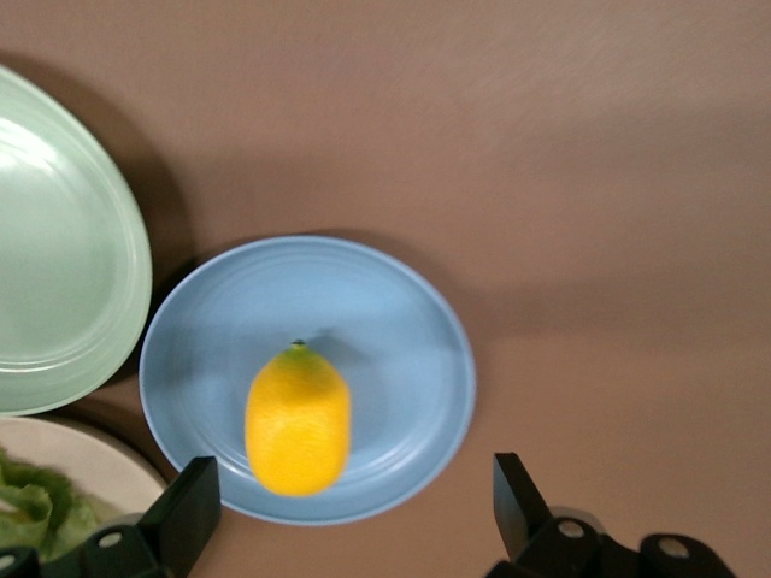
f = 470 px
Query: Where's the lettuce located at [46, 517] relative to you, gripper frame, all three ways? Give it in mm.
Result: left 220, down 111, forward 140
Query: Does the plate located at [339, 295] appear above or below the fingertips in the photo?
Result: above
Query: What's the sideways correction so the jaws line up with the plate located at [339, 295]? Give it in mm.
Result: left 17
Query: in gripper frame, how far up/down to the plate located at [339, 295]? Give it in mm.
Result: up 44
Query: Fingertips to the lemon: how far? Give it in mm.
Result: 87
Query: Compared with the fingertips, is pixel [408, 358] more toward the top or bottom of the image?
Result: top
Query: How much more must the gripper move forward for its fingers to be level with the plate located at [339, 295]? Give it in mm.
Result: 115
